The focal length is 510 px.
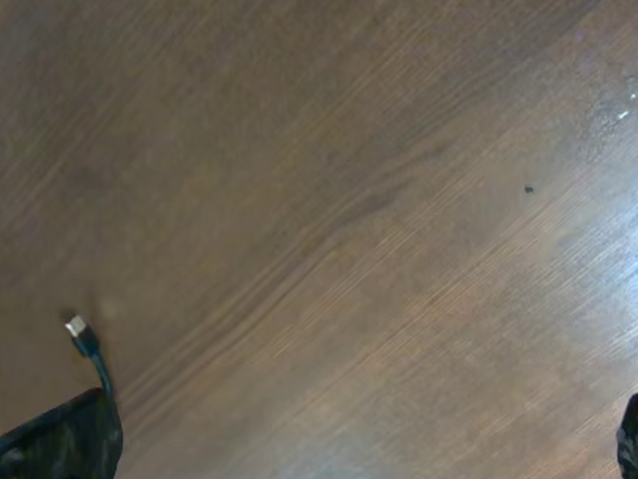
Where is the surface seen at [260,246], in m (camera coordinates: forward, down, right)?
(0.370, 0.005, -0.040)

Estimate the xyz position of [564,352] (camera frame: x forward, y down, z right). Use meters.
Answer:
(0.350, 0.081, 0.176)

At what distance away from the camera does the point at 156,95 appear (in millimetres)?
358

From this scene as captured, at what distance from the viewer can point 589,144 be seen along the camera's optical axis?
12.49 inches

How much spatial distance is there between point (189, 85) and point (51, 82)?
9.8cm

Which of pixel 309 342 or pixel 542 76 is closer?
pixel 542 76

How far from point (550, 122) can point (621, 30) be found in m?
0.07

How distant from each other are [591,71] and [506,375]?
216mm

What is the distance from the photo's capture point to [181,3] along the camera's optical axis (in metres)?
0.34

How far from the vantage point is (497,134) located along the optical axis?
32.6 cm

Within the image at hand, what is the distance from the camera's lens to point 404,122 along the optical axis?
1.097 ft

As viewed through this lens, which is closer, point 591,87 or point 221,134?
point 591,87

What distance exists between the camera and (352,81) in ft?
1.10

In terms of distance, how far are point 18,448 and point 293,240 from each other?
291 mm

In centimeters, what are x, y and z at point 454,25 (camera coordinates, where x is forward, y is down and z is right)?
(31.7, -13.5, 8.6)

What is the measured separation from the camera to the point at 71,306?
0.40 m

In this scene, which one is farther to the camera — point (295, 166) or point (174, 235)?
point (174, 235)

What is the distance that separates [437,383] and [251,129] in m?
0.23

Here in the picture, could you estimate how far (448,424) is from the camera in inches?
14.82

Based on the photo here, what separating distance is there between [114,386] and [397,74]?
317 mm

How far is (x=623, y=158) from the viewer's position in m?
0.32
